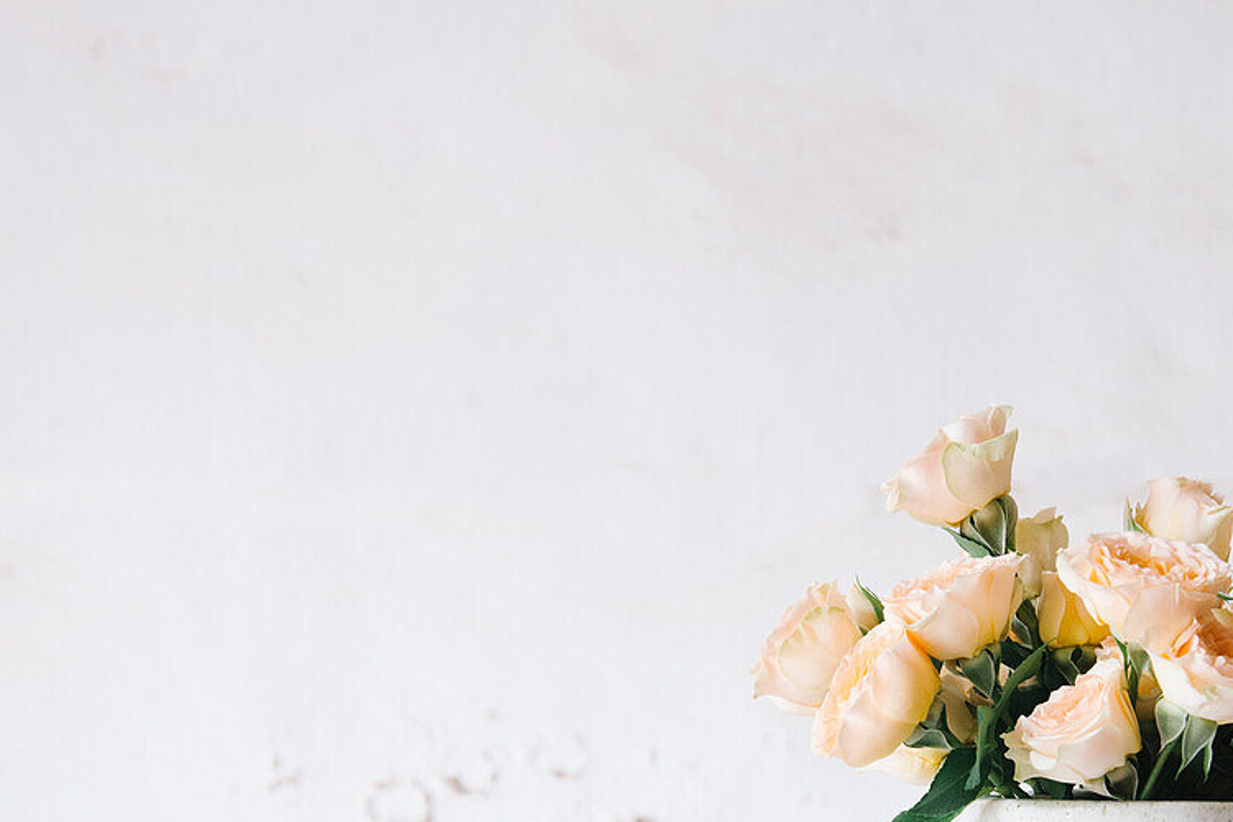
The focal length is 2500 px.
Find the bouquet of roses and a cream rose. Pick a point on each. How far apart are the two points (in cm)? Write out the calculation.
Bouquet of roses: pixel (1107, 651), depth ≈ 119.2 cm
Cream rose: pixel (1145, 582), depth ≈ 111.2 cm
Offset across the image ≈ 3.3 cm
Depth offset = 119.2 - 111.2 = 8.0 cm
Distance = √(offset across the image² + depth offset²) = √(3.3² + 8.0²) = 8.7 cm
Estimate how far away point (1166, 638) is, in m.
1.12
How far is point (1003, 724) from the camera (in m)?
1.21
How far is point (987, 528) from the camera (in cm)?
122.6
